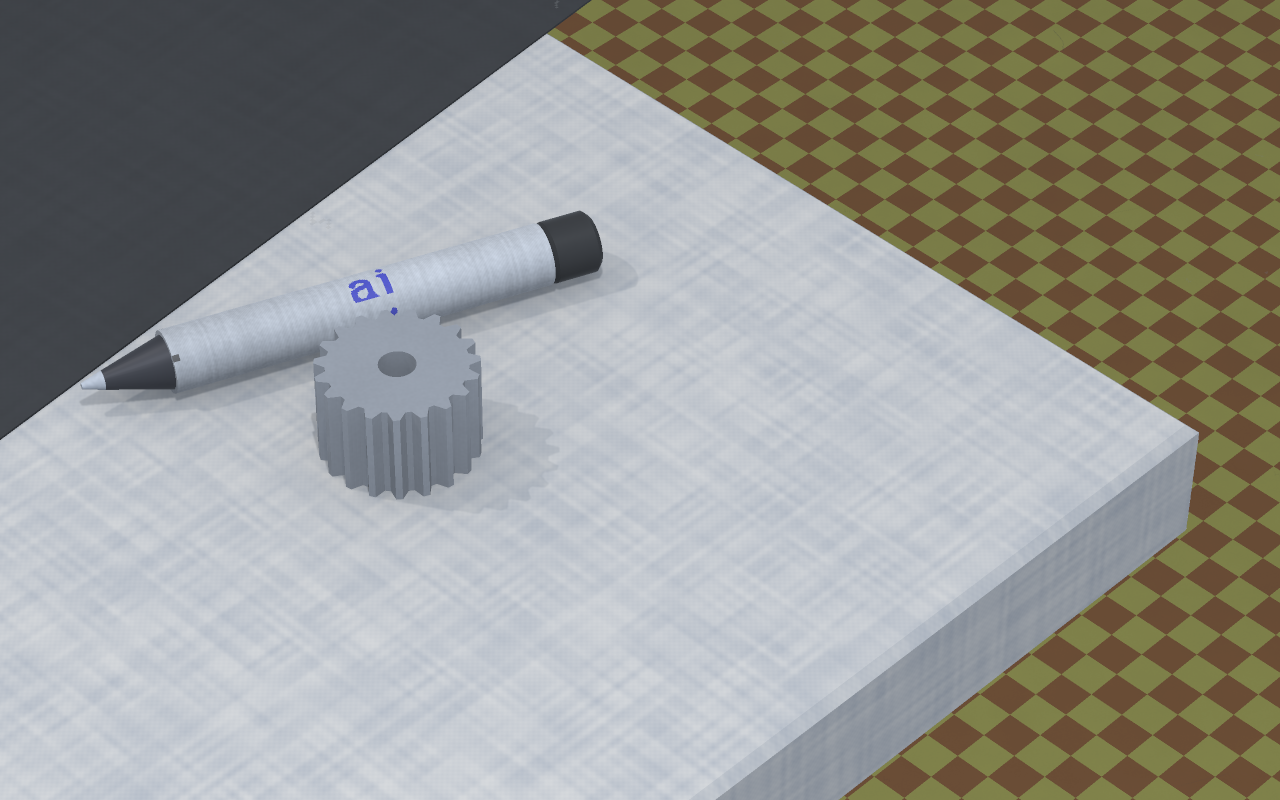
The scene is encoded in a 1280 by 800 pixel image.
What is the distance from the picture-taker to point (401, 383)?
748mm

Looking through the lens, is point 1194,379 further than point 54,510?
Yes

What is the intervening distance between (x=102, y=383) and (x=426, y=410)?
0.07 metres

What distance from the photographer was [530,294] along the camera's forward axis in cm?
79.7

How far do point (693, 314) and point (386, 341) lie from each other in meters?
0.07

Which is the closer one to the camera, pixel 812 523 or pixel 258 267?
pixel 812 523

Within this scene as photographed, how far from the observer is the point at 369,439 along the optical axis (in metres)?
0.74

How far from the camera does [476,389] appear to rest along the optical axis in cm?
75.1

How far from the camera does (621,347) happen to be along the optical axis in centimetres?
78.6

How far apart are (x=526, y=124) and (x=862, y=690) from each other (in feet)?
0.56

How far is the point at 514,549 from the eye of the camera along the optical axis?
0.74 metres

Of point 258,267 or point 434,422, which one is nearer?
point 434,422

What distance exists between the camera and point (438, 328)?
0.76 meters

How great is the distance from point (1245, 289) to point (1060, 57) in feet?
0.66

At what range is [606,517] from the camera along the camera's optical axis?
75.1 centimetres

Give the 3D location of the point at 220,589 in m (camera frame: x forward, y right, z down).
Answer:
(0.736, -0.075, 0.034)

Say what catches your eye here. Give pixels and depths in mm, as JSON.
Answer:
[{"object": "marker", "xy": [354, 297], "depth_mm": 778}]

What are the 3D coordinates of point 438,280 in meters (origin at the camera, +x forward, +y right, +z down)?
(0.783, -0.039, -0.023)
